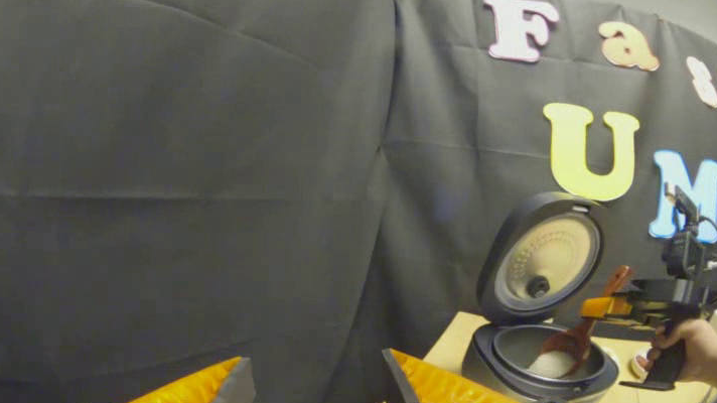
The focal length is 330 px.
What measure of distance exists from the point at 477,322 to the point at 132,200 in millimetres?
1016

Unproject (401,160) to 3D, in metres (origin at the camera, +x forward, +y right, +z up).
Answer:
(1.095, 0.149, 0.158)

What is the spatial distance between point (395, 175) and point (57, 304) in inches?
40.36

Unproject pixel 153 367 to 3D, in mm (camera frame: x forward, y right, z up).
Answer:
(453, -381, -375)

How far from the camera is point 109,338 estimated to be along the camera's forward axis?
1.270ft

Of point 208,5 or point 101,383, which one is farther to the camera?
point 208,5

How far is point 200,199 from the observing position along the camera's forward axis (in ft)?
1.795

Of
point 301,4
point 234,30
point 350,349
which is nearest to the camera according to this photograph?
point 234,30

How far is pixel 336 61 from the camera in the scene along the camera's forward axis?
2.794 ft

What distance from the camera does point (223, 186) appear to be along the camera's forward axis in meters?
0.587

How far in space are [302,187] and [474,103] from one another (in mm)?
692

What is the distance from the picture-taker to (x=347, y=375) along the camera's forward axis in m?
1.061

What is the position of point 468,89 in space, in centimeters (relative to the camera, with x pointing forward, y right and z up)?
(103.3, 40.1, 44.2)

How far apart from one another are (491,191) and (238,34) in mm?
887

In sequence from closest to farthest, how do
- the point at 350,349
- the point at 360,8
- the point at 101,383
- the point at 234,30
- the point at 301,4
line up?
the point at 101,383 < the point at 234,30 < the point at 301,4 < the point at 360,8 < the point at 350,349

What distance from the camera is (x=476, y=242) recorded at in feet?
3.306

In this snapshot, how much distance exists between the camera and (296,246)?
774 millimetres

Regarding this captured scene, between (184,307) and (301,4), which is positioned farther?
(301,4)

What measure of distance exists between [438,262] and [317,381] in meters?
0.601

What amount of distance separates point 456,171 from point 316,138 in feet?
1.629

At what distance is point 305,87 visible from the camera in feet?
2.480

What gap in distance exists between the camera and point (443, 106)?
1060mm

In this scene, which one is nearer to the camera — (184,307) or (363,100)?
(184,307)
